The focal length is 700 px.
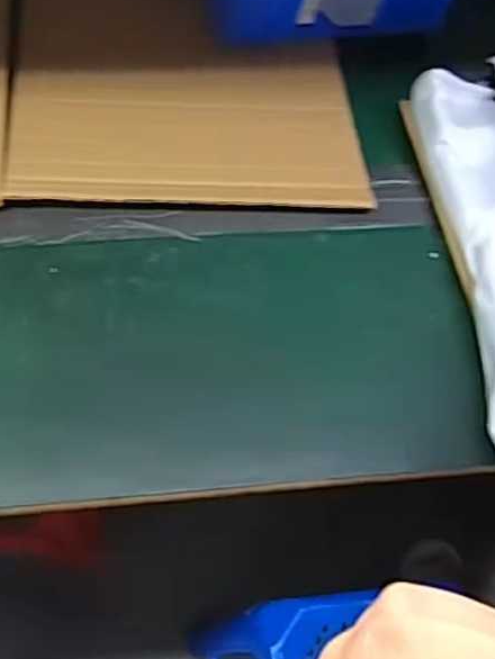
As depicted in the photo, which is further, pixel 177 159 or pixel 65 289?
pixel 177 159

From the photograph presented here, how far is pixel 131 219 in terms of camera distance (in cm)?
70.7

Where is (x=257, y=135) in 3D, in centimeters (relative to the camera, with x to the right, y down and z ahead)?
(0.7, -22.2, 82.2)

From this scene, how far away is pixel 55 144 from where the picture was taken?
74.9cm

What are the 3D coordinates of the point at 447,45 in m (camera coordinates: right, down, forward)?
(0.279, -0.406, 1.067)

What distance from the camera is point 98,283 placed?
66.2cm

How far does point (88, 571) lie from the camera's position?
1.171m

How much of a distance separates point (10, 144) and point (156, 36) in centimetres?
29.5

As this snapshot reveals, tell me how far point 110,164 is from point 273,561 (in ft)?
2.462

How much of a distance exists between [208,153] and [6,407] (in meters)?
0.367

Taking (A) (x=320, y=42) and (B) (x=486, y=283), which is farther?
(A) (x=320, y=42)

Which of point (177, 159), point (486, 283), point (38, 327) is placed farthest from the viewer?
point (177, 159)

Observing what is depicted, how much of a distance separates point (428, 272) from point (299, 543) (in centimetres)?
62.6

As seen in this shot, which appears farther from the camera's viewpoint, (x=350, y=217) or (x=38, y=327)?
(x=350, y=217)

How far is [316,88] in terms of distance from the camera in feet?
2.864

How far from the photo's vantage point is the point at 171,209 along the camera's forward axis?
71.8cm

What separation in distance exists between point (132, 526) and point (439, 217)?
724mm

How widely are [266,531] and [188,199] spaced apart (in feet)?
2.229

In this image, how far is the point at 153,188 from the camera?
2.420 feet

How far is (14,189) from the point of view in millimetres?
701

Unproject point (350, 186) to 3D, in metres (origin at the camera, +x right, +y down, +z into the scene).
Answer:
(0.104, -0.150, 0.762)

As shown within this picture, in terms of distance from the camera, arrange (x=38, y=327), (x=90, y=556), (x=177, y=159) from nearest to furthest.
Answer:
(x=38, y=327) < (x=177, y=159) < (x=90, y=556)

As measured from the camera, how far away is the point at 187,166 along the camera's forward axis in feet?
2.543
